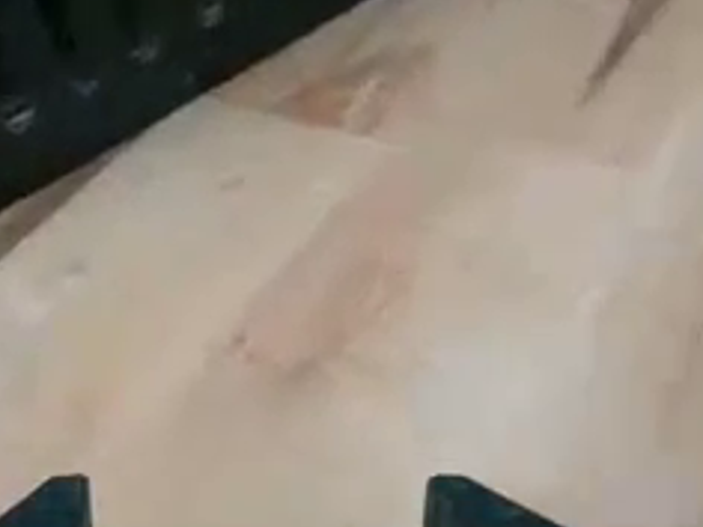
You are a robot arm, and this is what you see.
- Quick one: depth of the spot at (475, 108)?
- approx. 162 mm
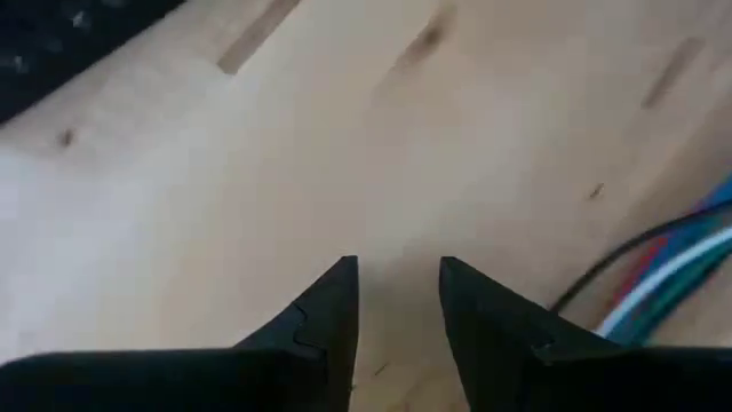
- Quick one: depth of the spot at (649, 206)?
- approx. 110 mm
